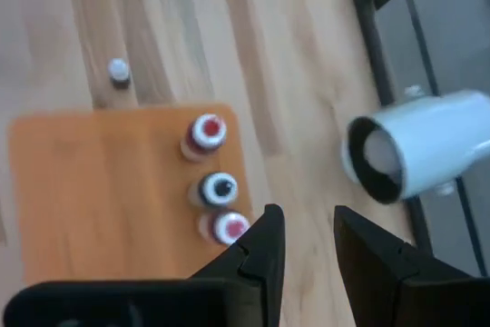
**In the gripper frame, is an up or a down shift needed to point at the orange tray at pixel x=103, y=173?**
down

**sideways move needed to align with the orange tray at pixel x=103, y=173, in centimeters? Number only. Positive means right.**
-19.6

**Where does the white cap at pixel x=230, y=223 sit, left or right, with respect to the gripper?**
left

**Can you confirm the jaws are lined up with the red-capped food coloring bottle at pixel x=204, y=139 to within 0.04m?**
nope

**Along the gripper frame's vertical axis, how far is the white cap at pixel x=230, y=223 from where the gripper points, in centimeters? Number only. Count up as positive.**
-8.0

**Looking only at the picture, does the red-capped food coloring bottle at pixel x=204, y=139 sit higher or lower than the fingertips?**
higher

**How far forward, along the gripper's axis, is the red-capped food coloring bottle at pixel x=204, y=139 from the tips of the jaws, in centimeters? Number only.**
15.4

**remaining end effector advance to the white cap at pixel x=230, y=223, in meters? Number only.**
0.124

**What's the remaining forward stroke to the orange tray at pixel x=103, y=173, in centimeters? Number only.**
18.8

